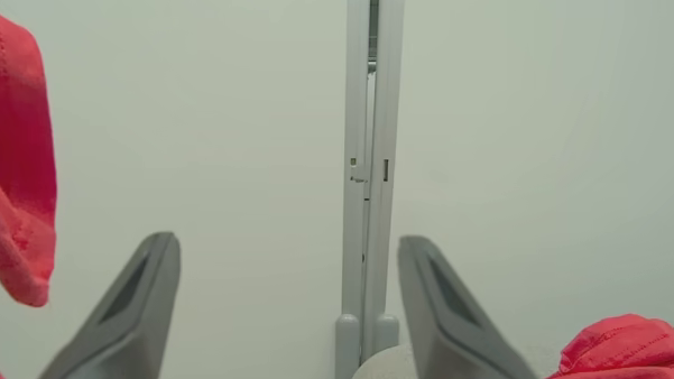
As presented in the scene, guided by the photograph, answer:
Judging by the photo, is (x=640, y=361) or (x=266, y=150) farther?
(x=266, y=150)

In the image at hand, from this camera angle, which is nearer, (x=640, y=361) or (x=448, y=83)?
(x=640, y=361)

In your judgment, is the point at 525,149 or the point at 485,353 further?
the point at 525,149

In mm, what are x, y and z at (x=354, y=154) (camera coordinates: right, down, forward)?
(24, -53, 862)

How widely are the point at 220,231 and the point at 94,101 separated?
0.278m

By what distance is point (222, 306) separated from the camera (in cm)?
88.8

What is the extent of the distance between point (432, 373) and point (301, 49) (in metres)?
0.768

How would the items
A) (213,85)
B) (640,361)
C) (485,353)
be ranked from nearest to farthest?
(485,353) < (640,361) < (213,85)

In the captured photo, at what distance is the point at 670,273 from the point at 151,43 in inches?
35.34

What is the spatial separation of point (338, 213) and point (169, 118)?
301 millimetres

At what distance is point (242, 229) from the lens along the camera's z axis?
865mm

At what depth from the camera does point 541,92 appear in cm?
86.9

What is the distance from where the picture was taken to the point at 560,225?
0.915 metres

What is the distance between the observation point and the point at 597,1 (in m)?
0.851

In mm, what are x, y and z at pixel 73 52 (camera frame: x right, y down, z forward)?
(-393, -205, 780)

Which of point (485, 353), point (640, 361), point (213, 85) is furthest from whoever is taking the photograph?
point (213, 85)

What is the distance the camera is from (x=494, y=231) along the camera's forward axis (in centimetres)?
90.7

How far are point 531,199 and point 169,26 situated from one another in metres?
0.612

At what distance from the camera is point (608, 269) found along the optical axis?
0.938m

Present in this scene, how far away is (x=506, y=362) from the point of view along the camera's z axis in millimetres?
83

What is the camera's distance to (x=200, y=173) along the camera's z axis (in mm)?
839

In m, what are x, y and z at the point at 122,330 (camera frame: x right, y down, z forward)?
(-0.033, 0.022, 0.081)

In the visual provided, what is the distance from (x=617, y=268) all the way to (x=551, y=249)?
4.56 inches
